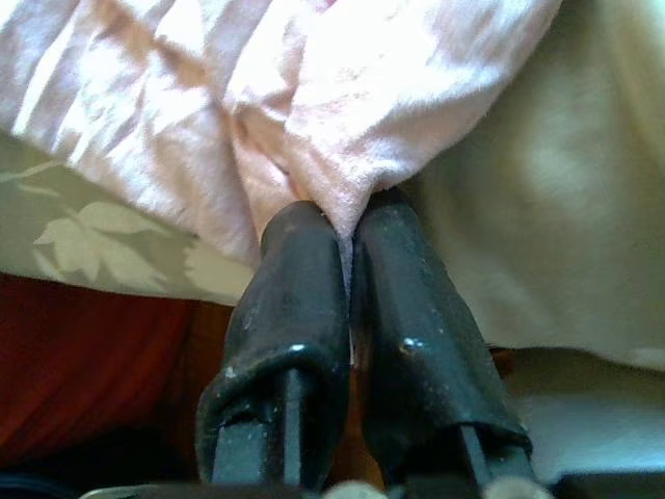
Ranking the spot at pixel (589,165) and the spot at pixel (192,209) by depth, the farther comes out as the spot at pixel (192,209).
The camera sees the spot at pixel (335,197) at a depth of 7.5 cm.
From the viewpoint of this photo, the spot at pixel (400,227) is 7.0 cm away.
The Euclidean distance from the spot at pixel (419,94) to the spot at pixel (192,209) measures 7.3 cm.
